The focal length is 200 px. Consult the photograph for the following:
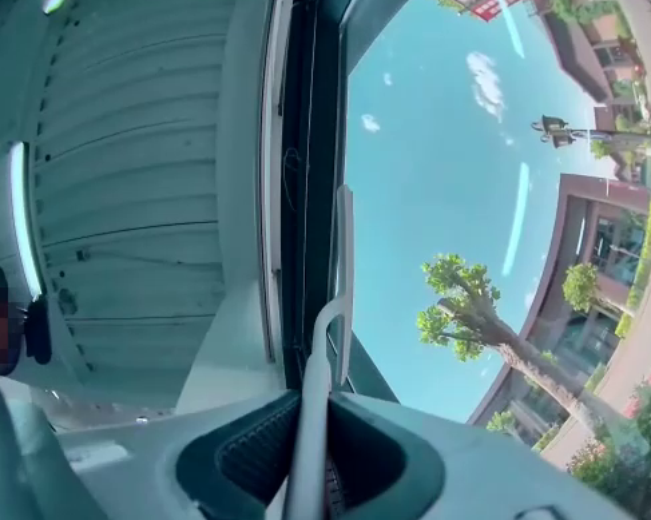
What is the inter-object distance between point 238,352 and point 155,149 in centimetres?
144.7

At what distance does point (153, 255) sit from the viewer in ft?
3.85

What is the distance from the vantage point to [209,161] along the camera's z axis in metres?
1.16

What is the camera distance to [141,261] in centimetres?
115.3

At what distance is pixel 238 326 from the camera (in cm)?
58.4

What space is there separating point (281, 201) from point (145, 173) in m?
1.39

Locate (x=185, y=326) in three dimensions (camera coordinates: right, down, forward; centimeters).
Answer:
(-110.6, 49.5, 133.6)

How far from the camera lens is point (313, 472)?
56 mm

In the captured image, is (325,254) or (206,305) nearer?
(325,254)

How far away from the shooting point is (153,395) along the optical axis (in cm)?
136.0

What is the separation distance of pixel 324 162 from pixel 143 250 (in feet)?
4.92

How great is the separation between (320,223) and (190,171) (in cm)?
125.8

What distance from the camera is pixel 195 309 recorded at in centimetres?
133.3

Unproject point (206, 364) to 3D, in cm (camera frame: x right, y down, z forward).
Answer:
(-29.1, 24.6, 40.7)

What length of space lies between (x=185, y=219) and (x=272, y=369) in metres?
1.24

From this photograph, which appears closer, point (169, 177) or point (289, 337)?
point (289, 337)

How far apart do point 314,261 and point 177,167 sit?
133.4cm

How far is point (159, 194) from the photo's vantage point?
1111mm

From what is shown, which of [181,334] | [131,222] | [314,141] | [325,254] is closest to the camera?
[314,141]

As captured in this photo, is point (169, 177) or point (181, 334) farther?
point (181, 334)

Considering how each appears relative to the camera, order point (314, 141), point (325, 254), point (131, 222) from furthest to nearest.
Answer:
point (131, 222), point (325, 254), point (314, 141)

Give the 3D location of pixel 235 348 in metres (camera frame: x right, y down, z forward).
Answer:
(-0.240, 0.230, 0.478)

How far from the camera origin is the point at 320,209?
1.210 feet
